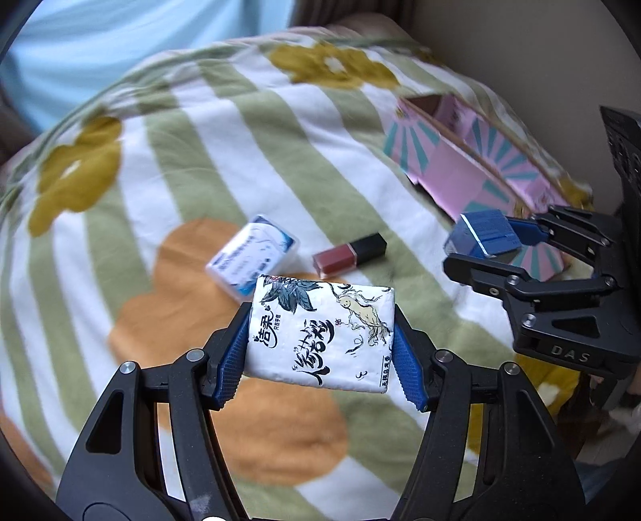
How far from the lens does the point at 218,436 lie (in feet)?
0.53

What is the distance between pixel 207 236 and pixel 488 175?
334 mm

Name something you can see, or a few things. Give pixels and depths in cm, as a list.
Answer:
- dark red lipstick (348, 254): 26.3 cm
- white-and-blue pack (252, 254): 23.2 cm
- open pink-and-teal cardboard box (452, 168): 27.2 cm
- white tissue pack (320, 336): 9.4 cm

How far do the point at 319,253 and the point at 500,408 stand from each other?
226 millimetres

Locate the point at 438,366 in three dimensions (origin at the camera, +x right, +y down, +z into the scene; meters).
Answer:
(0.040, 0.042, 0.070)

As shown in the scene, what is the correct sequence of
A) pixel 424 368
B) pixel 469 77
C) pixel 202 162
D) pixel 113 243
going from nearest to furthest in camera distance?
pixel 424 368 → pixel 113 243 → pixel 202 162 → pixel 469 77

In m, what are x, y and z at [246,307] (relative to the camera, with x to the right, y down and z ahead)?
(-0.034, 0.029, 0.106)

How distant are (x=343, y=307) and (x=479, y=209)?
268 mm

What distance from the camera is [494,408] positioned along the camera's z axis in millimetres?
54

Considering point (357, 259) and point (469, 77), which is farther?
point (469, 77)

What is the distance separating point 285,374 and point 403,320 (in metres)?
0.05

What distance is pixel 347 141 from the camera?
358 millimetres

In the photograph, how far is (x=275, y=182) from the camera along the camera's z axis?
30.4cm

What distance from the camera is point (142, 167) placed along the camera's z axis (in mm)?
265

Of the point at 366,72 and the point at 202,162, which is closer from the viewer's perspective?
the point at 202,162

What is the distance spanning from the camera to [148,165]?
26.8 centimetres

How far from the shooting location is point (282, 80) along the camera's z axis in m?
0.40

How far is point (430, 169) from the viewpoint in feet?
1.01
